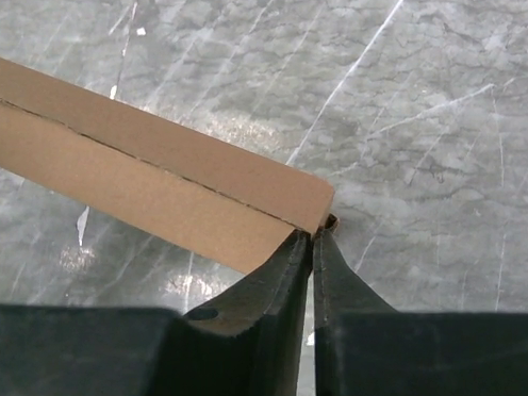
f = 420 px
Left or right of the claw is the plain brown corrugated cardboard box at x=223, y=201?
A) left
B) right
A
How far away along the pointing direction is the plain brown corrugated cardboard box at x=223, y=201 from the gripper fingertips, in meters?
0.017m
